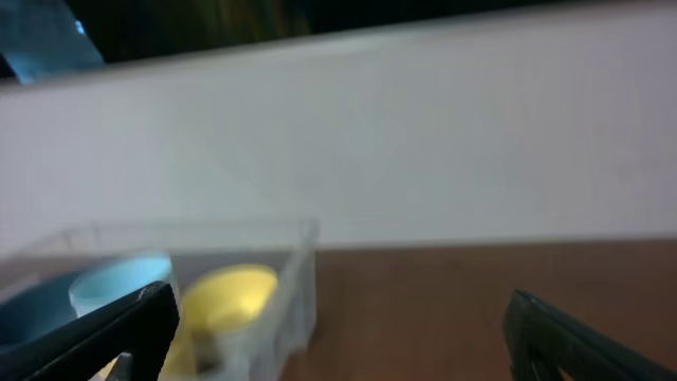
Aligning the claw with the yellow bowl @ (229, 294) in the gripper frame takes 134 mm to the left and 225 mm down.
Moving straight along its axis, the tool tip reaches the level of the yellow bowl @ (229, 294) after 260 mm.
